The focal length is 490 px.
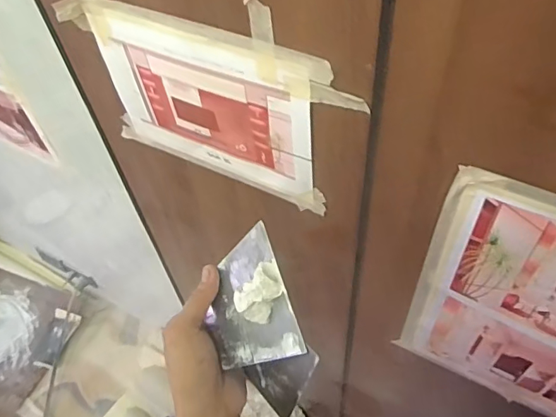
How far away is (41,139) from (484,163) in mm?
810

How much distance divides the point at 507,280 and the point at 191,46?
1.399ft

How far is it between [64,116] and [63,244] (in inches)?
36.40

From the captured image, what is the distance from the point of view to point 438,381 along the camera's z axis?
91.4cm

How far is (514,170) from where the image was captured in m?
0.43

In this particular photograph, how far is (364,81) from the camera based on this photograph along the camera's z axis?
0.44 meters

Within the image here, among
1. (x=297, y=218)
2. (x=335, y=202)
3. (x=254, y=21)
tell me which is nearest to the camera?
(x=254, y=21)

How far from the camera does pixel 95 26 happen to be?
58.9cm

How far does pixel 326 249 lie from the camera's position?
2.268 feet

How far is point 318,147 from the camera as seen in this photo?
1.786ft

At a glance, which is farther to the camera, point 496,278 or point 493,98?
point 496,278

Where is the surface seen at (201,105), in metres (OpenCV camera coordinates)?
(-0.091, -0.123, 0.587)

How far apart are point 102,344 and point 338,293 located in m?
1.17

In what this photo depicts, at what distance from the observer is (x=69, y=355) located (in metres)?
1.62

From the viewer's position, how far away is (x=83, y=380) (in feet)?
5.22

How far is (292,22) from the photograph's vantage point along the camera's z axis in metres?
0.44

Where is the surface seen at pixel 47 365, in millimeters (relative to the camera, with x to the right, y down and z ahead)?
(-735, 501, 1583)

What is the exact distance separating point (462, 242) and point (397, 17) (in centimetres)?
26.5

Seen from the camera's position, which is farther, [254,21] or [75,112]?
[75,112]

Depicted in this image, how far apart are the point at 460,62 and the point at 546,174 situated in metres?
0.12

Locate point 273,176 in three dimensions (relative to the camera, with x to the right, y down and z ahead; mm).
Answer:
(-6, -41, 629)

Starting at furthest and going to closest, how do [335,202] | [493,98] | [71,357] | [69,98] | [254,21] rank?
1. [71,357]
2. [69,98]
3. [335,202]
4. [254,21]
5. [493,98]
